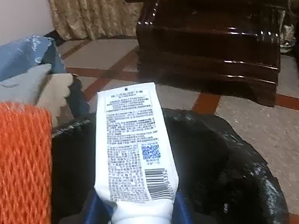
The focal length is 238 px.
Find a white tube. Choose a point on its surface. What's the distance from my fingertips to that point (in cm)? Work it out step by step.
Where the fingertips would meet: at (139, 200), depth ~ 12.9 cm
White tube: at (133, 158), depth ~ 13.3 cm
Ahead = object depth - fingertip depth = 13.3 - 12.9 = 0.4 cm
Right of the fingertips ~ -0.3 cm
Down from the fingertips ~ -2.4 cm
Total distance = sqrt(ahead**2 + right**2 + down**2) = sqrt(0.4**2 + (-0.3)**2 + (-2.4)**2) = 2.5 cm
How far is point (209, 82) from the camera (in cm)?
129.2
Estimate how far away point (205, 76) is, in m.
1.15
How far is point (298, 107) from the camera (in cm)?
101.5
